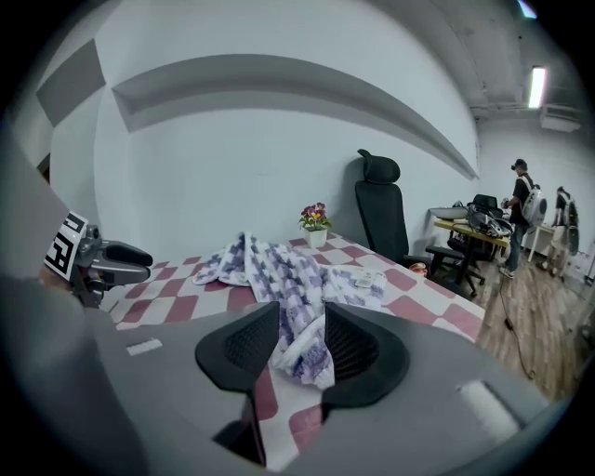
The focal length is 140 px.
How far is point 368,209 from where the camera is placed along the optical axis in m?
0.55

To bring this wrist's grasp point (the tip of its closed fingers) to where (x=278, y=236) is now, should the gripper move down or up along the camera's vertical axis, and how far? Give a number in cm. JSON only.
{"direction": "up", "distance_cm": 4.3}

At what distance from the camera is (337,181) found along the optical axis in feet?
2.19

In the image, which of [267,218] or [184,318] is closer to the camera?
[184,318]

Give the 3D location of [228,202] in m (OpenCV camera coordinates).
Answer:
(-0.285, -0.128, 0.517)

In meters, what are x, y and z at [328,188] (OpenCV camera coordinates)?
(0.141, -0.225, 0.658)

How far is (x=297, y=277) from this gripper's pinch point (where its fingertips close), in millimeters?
162

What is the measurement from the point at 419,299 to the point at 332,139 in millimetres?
707

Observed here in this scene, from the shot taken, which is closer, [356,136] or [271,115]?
[271,115]

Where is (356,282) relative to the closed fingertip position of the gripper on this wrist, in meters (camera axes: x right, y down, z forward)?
(0.122, 0.044, 0.157)

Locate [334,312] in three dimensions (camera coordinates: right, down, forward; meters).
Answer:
(0.024, 0.056, 0.091)

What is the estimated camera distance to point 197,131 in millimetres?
397

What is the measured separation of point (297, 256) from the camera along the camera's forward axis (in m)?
0.31

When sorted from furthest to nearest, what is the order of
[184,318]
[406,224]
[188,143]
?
[406,224] > [188,143] > [184,318]

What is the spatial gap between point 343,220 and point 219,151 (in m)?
0.67

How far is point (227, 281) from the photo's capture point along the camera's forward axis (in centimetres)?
29.6

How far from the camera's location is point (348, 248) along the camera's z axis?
47.9 cm

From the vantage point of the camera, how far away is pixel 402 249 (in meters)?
0.72

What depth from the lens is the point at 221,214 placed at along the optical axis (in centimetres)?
52.0

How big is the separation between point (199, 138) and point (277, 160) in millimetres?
328

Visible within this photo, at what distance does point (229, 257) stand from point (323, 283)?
23.6 cm

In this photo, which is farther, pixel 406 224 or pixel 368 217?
pixel 406 224

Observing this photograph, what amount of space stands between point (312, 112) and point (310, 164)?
0.827ft

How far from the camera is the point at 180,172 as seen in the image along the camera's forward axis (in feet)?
1.37

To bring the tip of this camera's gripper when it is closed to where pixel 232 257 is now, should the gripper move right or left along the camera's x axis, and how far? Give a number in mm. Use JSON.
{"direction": "left", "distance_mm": 162}

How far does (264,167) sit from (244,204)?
174 mm

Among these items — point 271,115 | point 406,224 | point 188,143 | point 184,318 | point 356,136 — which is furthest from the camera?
point 406,224
